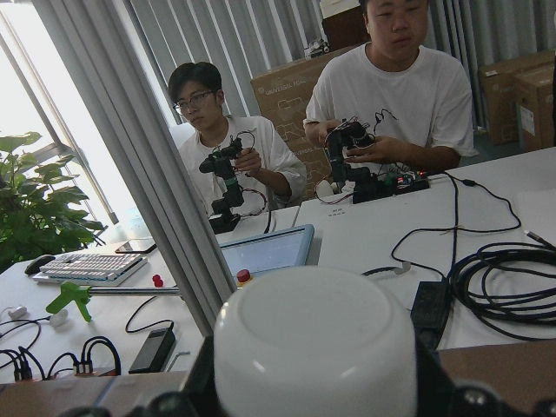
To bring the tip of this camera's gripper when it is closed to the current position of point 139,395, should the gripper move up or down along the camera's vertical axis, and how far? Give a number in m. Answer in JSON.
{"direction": "down", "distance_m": 0.214}

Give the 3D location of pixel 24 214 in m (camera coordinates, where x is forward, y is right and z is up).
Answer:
(2.669, -1.690, -0.037)

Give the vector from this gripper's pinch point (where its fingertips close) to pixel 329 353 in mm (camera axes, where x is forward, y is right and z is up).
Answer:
(-55, 1, 20)

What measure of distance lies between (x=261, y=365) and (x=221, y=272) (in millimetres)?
374

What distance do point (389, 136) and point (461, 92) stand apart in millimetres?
265

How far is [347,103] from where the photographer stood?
4.503ft

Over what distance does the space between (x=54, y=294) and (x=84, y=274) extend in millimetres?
127

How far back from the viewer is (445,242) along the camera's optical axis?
0.805 meters

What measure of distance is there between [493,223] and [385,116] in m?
0.641

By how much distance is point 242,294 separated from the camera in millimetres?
129

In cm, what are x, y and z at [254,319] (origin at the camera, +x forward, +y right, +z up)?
(11.8, -0.8, -3.2)

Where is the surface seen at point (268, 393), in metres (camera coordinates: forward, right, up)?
(0.103, -0.003, -0.047)

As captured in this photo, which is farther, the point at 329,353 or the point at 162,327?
the point at 162,327

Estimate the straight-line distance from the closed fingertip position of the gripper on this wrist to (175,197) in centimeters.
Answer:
31.1

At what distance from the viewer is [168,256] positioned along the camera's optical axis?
18.41 inches

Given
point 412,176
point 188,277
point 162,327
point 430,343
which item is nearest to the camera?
point 188,277

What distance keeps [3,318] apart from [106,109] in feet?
3.465

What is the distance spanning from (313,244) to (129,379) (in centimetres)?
49.7

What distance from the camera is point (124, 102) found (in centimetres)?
39.3

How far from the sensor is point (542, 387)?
1.342 ft

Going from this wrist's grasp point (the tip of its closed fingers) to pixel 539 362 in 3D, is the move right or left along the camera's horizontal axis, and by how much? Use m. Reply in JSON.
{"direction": "right", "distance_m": 0.270}

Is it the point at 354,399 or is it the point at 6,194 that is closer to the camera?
the point at 354,399

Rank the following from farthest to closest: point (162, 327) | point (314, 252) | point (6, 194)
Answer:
point (6, 194), point (314, 252), point (162, 327)

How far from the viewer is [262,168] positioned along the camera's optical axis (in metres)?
1.429

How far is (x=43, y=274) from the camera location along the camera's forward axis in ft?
4.312

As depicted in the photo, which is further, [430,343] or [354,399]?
[430,343]

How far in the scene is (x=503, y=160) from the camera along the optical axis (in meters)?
1.036
